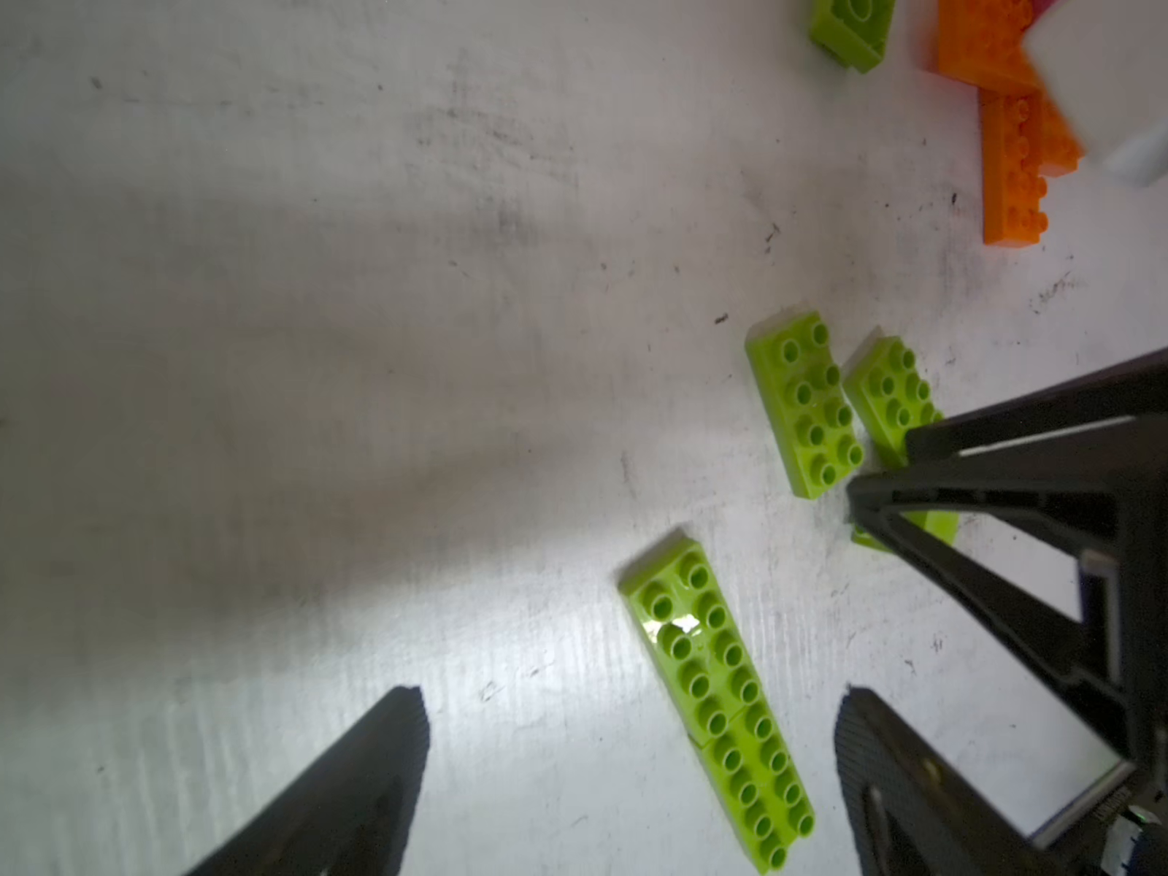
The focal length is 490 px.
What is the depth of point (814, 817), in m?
0.194
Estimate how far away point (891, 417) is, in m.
0.206
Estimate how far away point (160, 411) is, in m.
0.115
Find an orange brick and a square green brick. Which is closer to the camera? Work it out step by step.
Orange brick: at (1012, 184), depth ≈ 23.5 cm
Square green brick: at (856, 31), depth ≈ 19.0 cm
Depths: 19.0 < 23.5
Closer: square green brick
